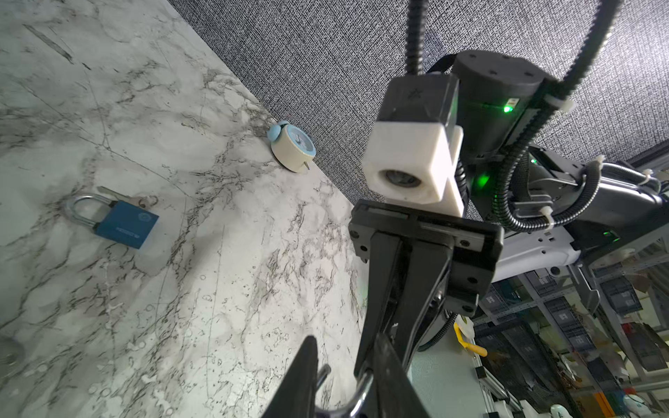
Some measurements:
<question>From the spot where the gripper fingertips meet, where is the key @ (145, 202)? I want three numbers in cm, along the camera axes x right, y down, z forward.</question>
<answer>[-21.6, -6.3, 16.0]</answer>
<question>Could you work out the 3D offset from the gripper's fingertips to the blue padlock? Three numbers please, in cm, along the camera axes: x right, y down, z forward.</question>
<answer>[-20.4, -4.1, 12.6]</answer>
